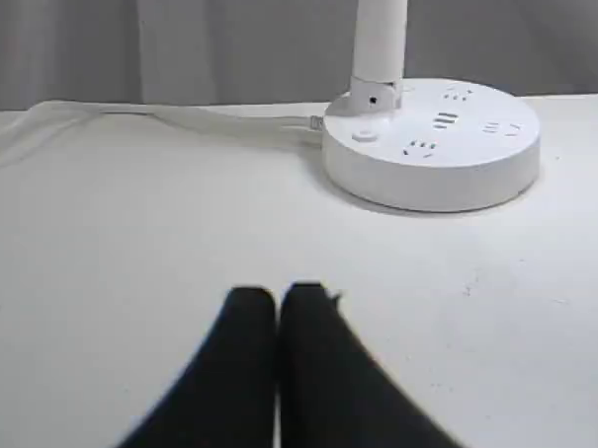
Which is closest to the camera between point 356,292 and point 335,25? Point 356,292
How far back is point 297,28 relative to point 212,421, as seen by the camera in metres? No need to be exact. 1.3 m
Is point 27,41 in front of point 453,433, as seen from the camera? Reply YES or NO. NO
